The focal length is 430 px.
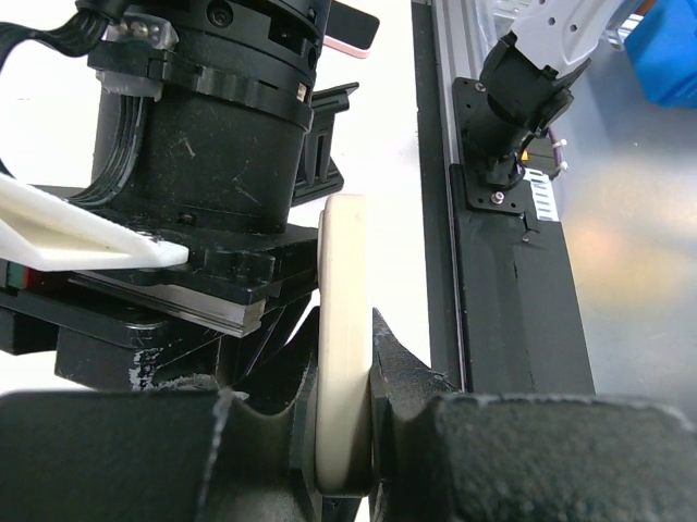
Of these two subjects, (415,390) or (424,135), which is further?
(424,135)

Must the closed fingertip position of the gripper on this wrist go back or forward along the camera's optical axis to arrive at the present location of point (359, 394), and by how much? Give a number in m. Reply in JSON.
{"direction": "back", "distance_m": 0.057}

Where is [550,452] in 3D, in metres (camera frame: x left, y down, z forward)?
(-0.015, 0.014, 0.031)

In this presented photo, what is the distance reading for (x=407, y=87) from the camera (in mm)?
537

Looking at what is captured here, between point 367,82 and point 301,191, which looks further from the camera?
point 367,82

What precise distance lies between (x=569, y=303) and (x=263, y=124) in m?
0.43

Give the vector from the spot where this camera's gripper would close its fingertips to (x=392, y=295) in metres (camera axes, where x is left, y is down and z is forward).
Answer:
(-0.042, 0.009, 0.265)

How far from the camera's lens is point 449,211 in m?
0.47

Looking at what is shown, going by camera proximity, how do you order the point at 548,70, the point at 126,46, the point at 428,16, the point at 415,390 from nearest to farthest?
the point at 415,390 < the point at 126,46 < the point at 548,70 < the point at 428,16

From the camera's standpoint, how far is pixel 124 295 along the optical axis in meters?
0.09

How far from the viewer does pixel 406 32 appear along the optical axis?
0.58m

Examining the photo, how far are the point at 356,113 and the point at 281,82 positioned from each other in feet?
1.36

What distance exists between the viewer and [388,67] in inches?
21.36

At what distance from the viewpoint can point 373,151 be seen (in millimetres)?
482

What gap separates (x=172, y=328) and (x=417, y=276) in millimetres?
355

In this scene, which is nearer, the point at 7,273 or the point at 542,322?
the point at 7,273

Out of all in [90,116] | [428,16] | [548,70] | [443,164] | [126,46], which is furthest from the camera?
[428,16]

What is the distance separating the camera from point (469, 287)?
433 millimetres

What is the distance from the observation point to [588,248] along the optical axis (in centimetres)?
48.9

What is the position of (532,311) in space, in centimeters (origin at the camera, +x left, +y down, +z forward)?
(-18.5, 4.5, 43.5)

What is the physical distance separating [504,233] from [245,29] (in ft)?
1.37

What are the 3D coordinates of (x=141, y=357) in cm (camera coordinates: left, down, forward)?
(4.2, 1.8, 8.5)

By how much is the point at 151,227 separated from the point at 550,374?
41.2 centimetres

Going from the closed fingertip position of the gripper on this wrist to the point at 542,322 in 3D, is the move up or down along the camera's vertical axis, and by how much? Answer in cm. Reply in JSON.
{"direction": "down", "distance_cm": 3.8}

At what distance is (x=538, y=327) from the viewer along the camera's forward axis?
1.405 feet

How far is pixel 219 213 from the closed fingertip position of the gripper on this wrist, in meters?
0.06

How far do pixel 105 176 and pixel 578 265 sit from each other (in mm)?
488
